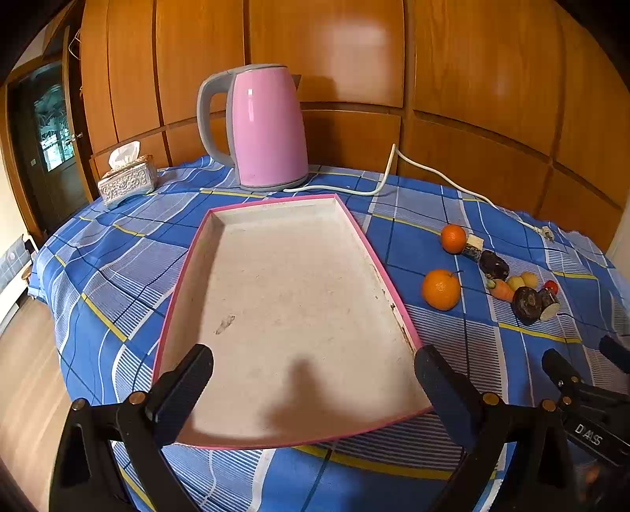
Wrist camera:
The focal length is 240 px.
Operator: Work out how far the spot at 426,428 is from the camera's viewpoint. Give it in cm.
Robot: 13.0 cm
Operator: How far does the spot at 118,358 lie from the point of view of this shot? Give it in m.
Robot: 0.170 m
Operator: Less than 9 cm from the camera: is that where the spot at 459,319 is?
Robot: no
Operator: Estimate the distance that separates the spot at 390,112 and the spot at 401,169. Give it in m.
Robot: 0.136 m
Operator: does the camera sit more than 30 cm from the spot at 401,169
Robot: yes
